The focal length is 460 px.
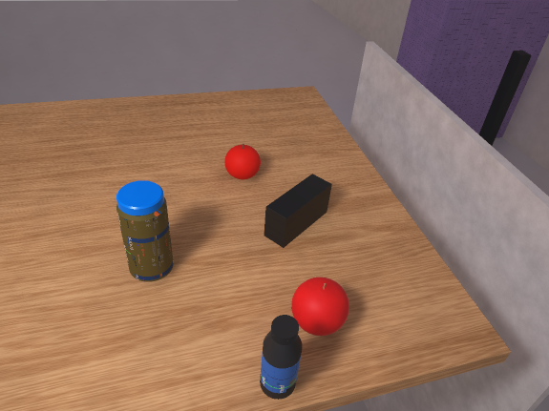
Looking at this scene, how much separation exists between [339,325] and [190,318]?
20.3 cm

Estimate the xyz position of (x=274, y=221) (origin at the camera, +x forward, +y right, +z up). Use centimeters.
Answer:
(72.4, 0.0, -2.6)

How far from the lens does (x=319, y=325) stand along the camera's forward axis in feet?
1.900

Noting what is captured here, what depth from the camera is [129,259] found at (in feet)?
2.126

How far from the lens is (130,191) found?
23.69 inches

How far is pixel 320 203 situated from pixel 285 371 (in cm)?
33.4

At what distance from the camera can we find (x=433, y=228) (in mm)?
994

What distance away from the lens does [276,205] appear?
0.722 m

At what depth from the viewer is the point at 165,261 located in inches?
25.92

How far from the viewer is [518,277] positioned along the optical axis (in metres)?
0.769

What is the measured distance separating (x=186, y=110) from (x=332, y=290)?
644 mm

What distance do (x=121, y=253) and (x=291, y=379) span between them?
1.120 feet

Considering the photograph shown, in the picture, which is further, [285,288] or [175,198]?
[175,198]

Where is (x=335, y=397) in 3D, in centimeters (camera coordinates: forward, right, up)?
(55.5, 7.5, -23.5)

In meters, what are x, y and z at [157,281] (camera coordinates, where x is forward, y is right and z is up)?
(0.674, -0.172, -0.112)

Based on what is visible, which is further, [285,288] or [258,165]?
[258,165]

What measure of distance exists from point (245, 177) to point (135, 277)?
0.936 feet

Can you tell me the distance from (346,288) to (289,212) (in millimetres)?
145

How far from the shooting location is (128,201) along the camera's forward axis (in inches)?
23.05

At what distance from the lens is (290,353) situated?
49.4cm
